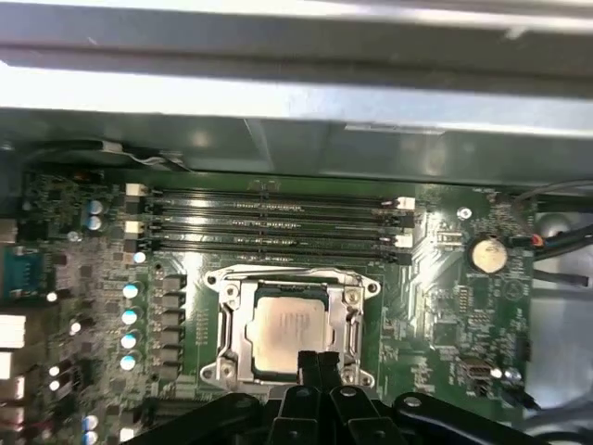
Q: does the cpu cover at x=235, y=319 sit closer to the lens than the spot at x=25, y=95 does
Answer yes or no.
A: no
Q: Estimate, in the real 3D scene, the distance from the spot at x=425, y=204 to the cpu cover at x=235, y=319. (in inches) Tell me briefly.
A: As the crow flies, the spot at x=425, y=204 to the cpu cover at x=235, y=319 is 5 in.
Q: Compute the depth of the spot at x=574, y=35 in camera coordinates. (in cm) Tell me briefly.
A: In this image, the depth of the spot at x=574, y=35 is roughly 7 cm.
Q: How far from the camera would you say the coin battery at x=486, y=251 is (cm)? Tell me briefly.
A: The coin battery at x=486, y=251 lies at roughly 21 cm from the camera.
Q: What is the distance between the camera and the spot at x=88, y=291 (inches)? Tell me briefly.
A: The camera is separated from the spot at x=88, y=291 by 8 in.
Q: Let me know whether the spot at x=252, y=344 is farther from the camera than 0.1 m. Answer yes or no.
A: yes
